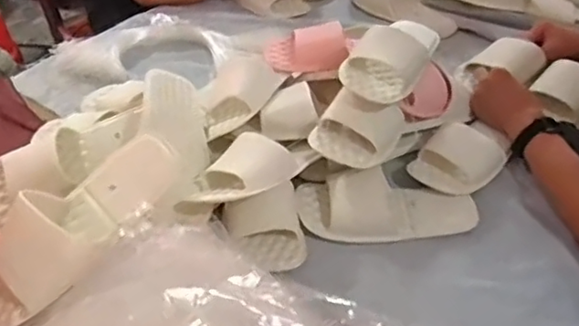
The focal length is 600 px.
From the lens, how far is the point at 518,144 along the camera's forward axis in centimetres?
80.9

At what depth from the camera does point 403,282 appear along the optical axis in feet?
2.33

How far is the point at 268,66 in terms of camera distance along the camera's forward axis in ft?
2.79

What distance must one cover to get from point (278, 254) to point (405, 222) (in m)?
0.16

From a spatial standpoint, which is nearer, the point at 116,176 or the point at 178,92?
the point at 116,176

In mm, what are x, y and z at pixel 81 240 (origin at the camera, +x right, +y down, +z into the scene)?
(-223, 83, 659)

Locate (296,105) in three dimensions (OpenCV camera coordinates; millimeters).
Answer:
(10, -75, 772)

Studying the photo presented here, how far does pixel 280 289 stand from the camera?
1.826ft

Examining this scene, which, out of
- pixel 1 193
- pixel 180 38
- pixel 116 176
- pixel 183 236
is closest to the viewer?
pixel 183 236

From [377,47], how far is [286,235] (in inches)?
10.38

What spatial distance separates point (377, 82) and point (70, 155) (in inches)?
16.24

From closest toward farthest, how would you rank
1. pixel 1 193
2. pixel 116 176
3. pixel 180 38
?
pixel 116 176 → pixel 1 193 → pixel 180 38

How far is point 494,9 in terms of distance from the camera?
1.04m

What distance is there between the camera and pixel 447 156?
0.79 metres

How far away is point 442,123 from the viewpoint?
32.89 inches

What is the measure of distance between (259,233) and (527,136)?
38.3 cm

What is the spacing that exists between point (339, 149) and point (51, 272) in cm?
34.9

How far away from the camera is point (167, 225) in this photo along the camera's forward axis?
63.2 cm

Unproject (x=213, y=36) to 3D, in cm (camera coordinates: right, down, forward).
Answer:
(-13.1, -21.9, 103.4)

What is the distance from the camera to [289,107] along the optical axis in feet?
2.53

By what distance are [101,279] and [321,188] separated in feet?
0.99

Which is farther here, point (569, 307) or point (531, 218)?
point (531, 218)
